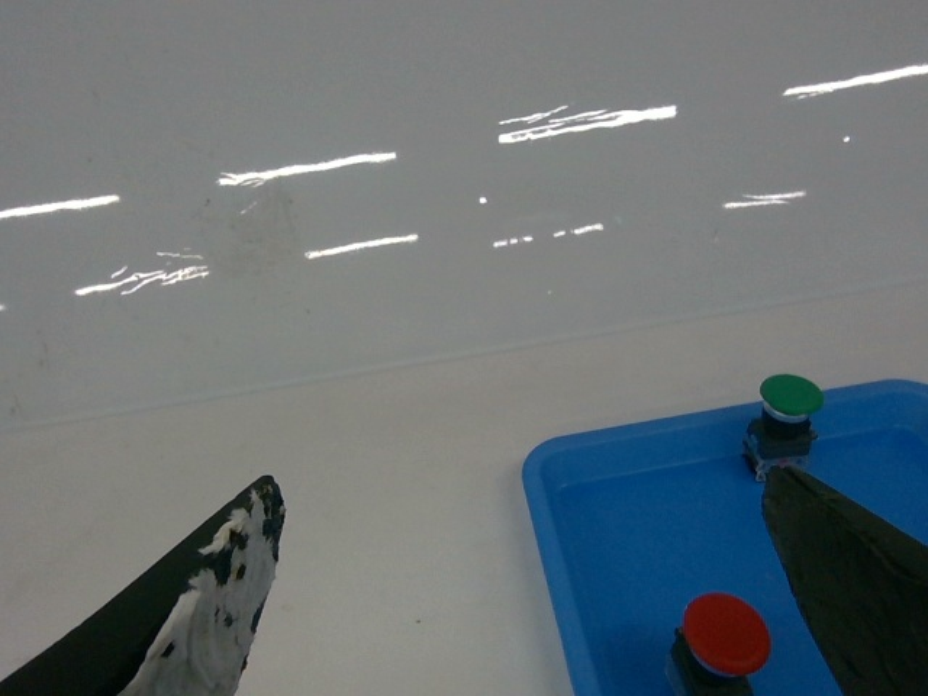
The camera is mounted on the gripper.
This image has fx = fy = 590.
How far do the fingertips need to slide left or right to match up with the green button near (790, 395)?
right: 20.3 cm
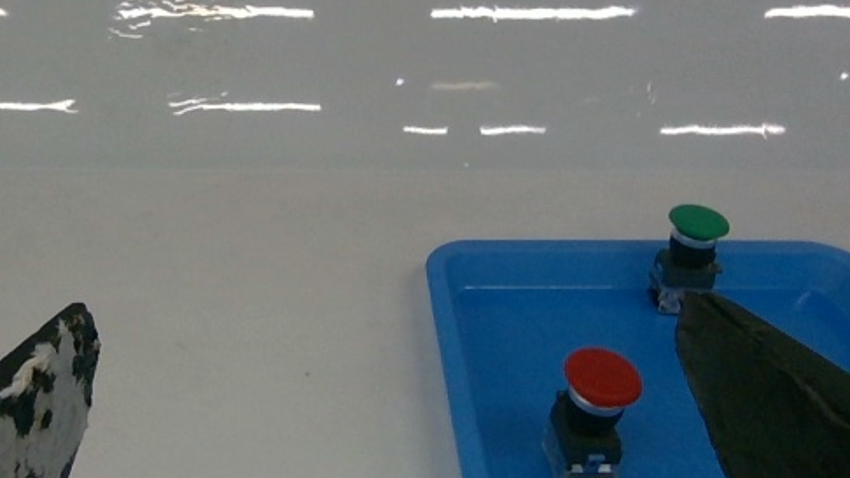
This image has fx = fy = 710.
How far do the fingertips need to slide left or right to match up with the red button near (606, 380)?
right: 13.1 cm
